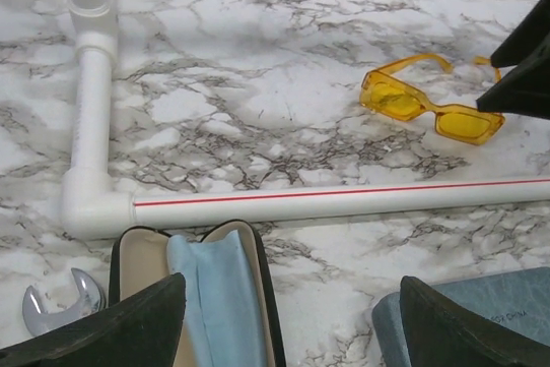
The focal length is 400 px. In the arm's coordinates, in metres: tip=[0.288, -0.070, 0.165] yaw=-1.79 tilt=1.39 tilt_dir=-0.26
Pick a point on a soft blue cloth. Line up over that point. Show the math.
Soft blue cloth: at (228, 311)
Where the gripper would land: (261, 353)
Offset right in the image ≈ -0.022 m
Offset up in the image ≈ 0.031 m
Image right, in the arm's axes = (cos(yaw), sin(yaw)) = (cos(-1.79), sin(-1.79)) = (-0.217, -0.976)
Image up, in the arm's axes = (-sin(yaw), cos(yaw)) = (0.976, -0.217)
Move = offset right × image right + offset up × image up = -0.022 × (-0.217, -0.976) + 0.031 × (0.976, -0.217) = (0.035, 0.015) m
New position = tip + move = (0.288, -0.070) + (0.035, 0.015) = (0.323, -0.055) m
Length of the move = √(0.035² + 0.015²) = 0.038 m
Lined up to begin with (within 0.02 m)? 0.038 ≥ 0.02, so no
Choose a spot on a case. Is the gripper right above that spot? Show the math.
Case: at (138, 260)
Where the gripper would land: (261, 353)
Offset right in the image ≈ -0.083 m
Offset up in the image ≈ 0.057 m
Image right, in the arm's axes = (cos(yaw), sin(yaw)) = (cos(-1.79), sin(-1.79)) = (-0.217, -0.976)
Image up, in the arm's axes = (-sin(yaw), cos(yaw)) = (0.976, -0.217)
Move = offset right × image right + offset up × image up = -0.083 × (-0.217, -0.976) + 0.057 × (0.976, -0.217) = (0.074, 0.069) m
New position = tip + move = (0.288, -0.070) + (0.074, 0.069) = (0.362, -0.001) m
Length of the move = √(0.074² + 0.069²) = 0.101 m
Lined up (within 0.02 m)? 0.101 ≥ 0.02, so no
